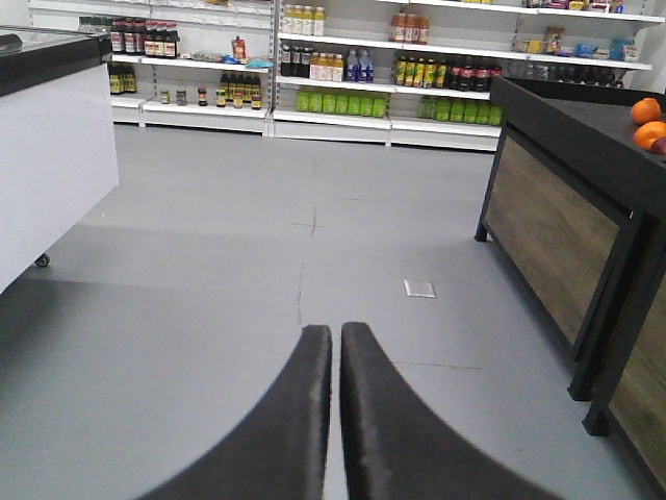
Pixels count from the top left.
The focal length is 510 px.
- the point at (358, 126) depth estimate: 3.89m.
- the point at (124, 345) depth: 1.60m.
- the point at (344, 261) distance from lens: 2.20m.
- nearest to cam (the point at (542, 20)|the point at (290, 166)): The point at (290, 166).
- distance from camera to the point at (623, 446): 1.26m.
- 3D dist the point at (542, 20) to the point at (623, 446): 3.53m.
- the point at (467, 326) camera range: 1.82m.
